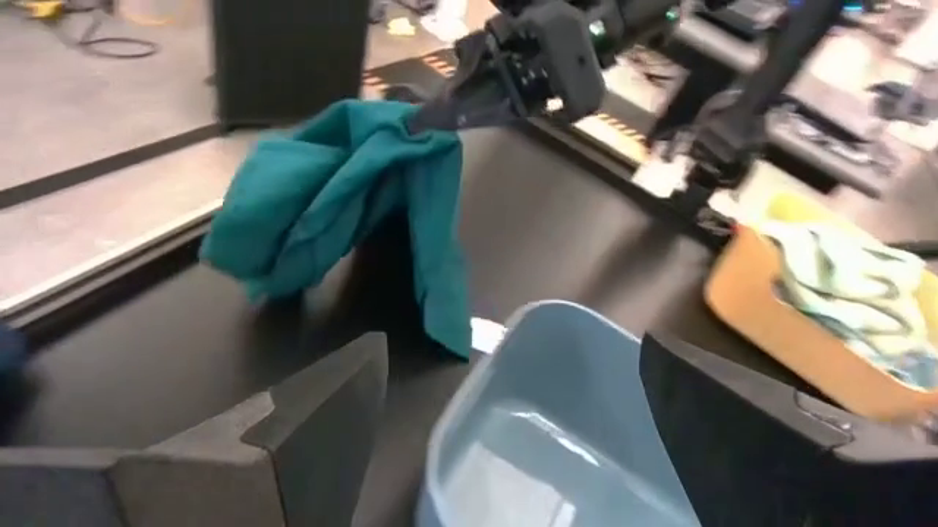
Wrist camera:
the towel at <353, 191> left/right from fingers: 9.5 cm to the left
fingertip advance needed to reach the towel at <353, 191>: 23.5 cm
